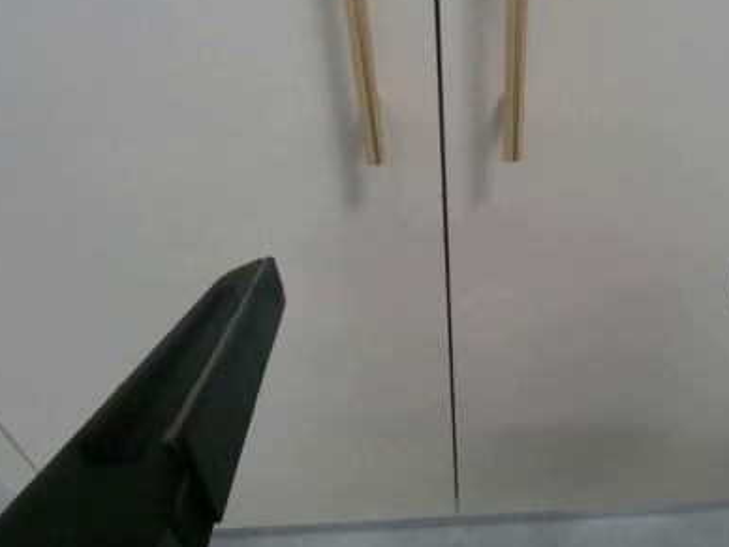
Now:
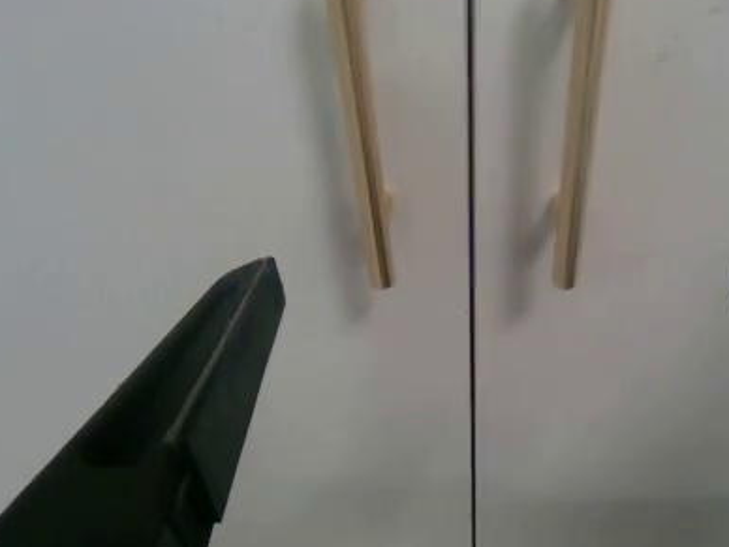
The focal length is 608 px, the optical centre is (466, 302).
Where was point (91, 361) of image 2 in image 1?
[159, 235]
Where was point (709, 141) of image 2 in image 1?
[601, 43]
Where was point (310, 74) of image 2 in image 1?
out of view
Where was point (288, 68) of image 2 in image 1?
out of view
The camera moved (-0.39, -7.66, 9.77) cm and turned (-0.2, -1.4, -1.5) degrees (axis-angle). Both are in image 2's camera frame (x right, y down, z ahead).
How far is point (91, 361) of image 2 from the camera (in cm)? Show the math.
In image 1: (159, 235)
Lens distortion: small
With the camera's turn undone = (159, 235) rotated by (0.2, 1.4, 1.5) degrees = (179, 226)
Disparity in y = 226 − 361 = -135 px
Pixels from centre = 226 − 302 = -76 px
Depth = (focal length × move down − pixels from centre × move ahead) ÷ disparity = (608 × (-7.66) − (-76) × 9.77) ÷ (-135) = (-4657.28 − (-742.52)) ÷ (-135) = -3914.76 ÷ (-135) = 29.0 cm
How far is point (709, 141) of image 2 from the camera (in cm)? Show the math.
In image 1: (601, 43)
Lens distortion: small
With the camera's turn undone = (601, 43) rotated by (0.2, 1.4, 1.5) degrees = (624, 43)
Disparity in y = 43 − 141 = -98 px
Pixels from centre = 43 − 302 = -259 px
Depth = (focal length × move down − pixels from centre × move ahead) ÷ disparity = (608 × (-7.66) − (-259) × 9.77) ÷ (-98) = (-4657.28 − (-2530.43)) ÷ (-98) = -2126.85 ÷ (-98) = 21.7 cm
